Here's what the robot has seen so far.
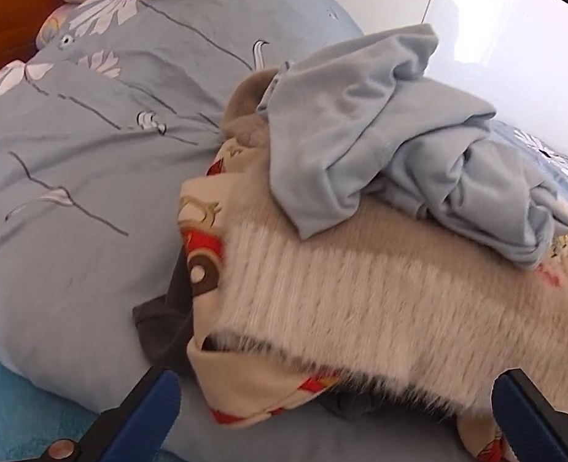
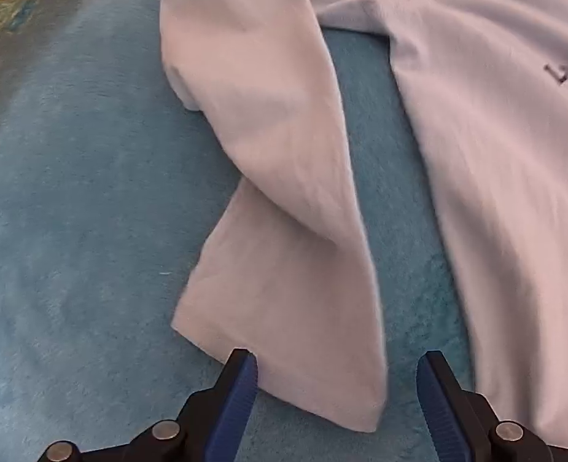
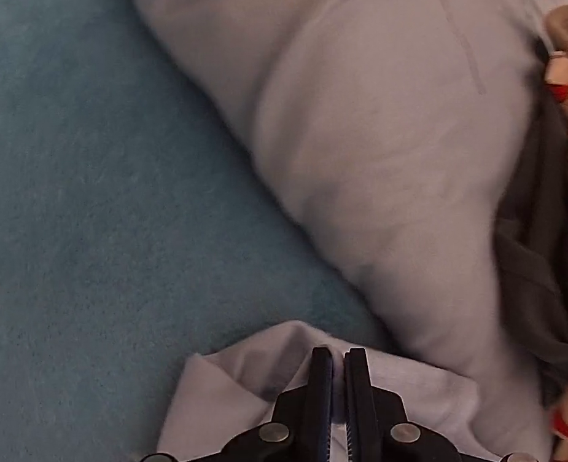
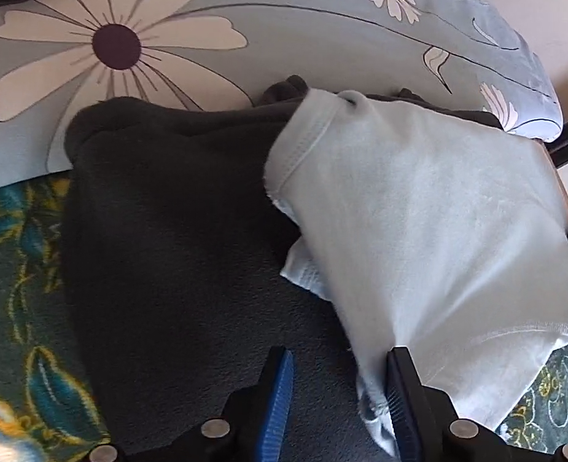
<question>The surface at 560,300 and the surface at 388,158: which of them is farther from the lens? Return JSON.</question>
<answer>{"value": "surface at 560,300"}</answer>
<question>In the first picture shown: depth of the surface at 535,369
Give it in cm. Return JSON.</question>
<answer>{"value_cm": 13.7}</answer>
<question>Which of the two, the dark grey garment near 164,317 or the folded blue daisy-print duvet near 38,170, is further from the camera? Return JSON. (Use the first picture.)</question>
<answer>{"value": "folded blue daisy-print duvet"}</answer>
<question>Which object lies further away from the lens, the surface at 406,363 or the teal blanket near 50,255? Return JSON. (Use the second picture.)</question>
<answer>{"value": "teal blanket near 50,255"}</answer>
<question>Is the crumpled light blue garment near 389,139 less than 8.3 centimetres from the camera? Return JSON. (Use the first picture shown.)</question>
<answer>{"value": false}</answer>
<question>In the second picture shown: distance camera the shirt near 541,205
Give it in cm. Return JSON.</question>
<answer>{"value_cm": 12.9}</answer>
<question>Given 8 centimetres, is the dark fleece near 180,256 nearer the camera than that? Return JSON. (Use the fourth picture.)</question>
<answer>{"value": false}</answer>
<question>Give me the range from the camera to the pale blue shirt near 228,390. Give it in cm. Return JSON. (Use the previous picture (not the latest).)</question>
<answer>{"value_cm": 12.4}</answer>
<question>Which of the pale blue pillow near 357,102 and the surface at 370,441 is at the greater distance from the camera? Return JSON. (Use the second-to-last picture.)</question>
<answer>{"value": "pale blue pillow near 357,102"}</answer>
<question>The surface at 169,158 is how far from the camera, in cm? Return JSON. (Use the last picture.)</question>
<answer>{"value_cm": 15.9}</answer>
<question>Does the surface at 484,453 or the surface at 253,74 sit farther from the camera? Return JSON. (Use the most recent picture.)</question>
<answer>{"value": "surface at 253,74"}</answer>
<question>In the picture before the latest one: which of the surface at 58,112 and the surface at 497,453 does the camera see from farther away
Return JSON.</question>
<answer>{"value": "surface at 497,453"}</answer>
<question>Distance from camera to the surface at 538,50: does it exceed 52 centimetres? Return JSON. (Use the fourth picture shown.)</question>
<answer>{"value": true}</answer>
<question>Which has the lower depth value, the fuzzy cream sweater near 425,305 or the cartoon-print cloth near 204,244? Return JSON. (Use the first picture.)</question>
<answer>{"value": "fuzzy cream sweater"}</answer>
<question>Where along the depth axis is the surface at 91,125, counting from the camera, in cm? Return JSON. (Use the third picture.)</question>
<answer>{"value_cm": 12.1}</answer>
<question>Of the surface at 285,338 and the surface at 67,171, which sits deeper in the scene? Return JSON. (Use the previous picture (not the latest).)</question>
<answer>{"value": "surface at 285,338"}</answer>
